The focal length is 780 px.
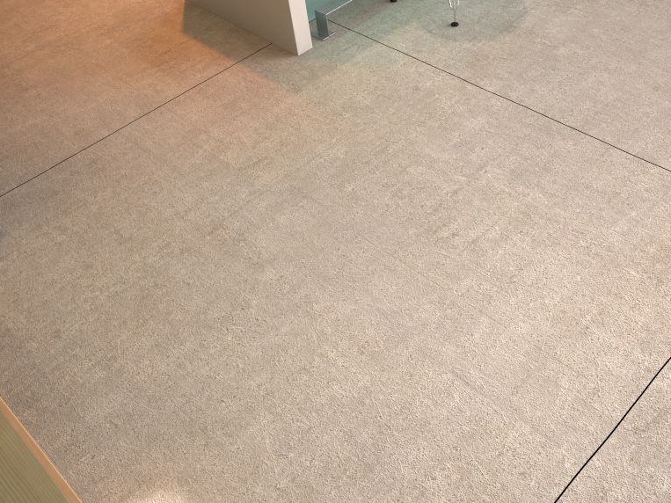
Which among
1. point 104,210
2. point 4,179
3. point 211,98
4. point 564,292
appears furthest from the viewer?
point 211,98

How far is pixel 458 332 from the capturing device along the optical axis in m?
2.07

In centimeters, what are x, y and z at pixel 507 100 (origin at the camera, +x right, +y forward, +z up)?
(62, 274, 54)

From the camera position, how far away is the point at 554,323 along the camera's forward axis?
2.05m

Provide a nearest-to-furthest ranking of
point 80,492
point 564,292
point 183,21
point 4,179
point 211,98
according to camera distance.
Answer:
point 80,492, point 564,292, point 4,179, point 211,98, point 183,21

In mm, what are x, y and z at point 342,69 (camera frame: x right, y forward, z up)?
(27, 3005, 711)

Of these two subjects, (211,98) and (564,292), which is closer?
(564,292)

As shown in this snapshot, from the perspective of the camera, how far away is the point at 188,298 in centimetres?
228

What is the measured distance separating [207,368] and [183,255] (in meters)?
0.44

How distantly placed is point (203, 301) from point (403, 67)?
1.28 metres

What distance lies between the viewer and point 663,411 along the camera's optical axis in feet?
6.04

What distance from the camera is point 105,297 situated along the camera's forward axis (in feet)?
7.61

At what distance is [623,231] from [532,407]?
2.19ft

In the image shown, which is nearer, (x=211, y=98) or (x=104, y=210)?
(x=104, y=210)

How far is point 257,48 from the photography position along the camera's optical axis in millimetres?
3186

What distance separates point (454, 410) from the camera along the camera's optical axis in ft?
6.29

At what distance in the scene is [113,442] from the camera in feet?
6.50

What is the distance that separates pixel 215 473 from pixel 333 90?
1551mm

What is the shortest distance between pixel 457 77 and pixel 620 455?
158cm

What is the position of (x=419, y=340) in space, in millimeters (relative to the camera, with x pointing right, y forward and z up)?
(224, 2071, -235)

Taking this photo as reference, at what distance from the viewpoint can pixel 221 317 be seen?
2.21m

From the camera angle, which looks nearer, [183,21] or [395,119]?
[395,119]

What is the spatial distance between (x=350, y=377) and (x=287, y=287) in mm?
370
